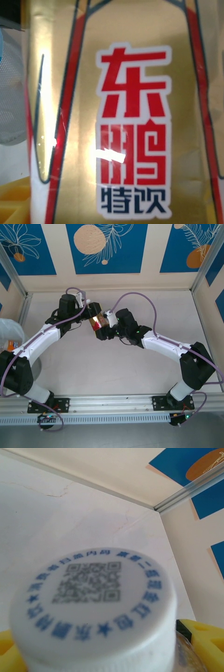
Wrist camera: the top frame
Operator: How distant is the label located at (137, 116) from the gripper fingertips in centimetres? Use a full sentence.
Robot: The label located at (137, 116) sits 5.5cm from the gripper's fingertips.
